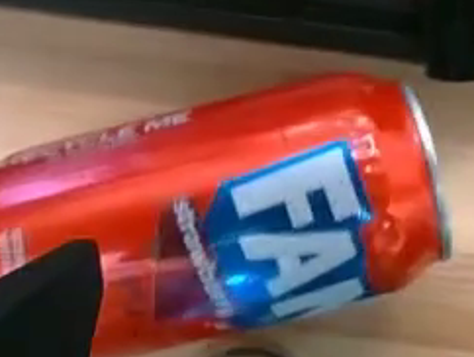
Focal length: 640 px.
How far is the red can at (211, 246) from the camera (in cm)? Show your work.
True span ≈ 5.5 cm
Edges: (179, 111), (232, 330)
Apparent span = √((232 - 179)² + (330 - 111)²) = 225 px
Distance from the camera = focal length · true span / apparent span = 640 · 5.5 / 225 = 15.6 cm
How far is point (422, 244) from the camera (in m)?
0.15
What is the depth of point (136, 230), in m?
0.15
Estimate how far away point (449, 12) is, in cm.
18.3
